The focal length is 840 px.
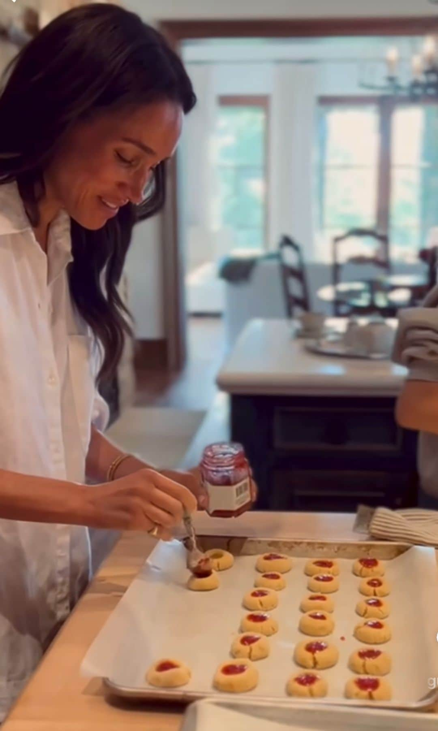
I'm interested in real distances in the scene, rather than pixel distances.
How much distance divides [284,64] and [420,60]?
3.80 m

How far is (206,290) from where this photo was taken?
27.0 feet

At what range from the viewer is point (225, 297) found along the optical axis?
618 centimetres

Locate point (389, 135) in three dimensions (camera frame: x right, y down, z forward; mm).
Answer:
(1777, -2393, 8688)

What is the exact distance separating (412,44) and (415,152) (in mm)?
1859

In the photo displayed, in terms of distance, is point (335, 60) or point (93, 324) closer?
point (93, 324)

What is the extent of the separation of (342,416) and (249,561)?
1.01m

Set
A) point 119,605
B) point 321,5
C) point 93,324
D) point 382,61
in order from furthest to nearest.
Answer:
point 382,61, point 321,5, point 93,324, point 119,605

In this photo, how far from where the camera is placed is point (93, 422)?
1.25 m

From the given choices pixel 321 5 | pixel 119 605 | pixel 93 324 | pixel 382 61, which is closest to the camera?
pixel 119 605

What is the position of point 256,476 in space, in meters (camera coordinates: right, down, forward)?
(0.09, 0.27, 2.04)

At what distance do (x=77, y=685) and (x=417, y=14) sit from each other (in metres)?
5.12

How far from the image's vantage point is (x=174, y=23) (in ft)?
17.2

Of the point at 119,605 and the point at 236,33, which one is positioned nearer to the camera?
the point at 119,605

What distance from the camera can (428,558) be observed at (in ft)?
3.23

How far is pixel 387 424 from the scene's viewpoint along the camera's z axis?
78.5 inches

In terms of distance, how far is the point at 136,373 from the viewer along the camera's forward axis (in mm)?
5766

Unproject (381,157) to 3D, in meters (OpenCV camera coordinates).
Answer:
(1.70, -2.17, 8.74)

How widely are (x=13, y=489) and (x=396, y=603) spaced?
1.42 feet

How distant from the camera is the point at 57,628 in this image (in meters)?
1.06

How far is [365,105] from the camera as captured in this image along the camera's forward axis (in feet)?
28.6

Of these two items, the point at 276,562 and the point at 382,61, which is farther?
the point at 382,61

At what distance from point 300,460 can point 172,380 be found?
11.7 ft
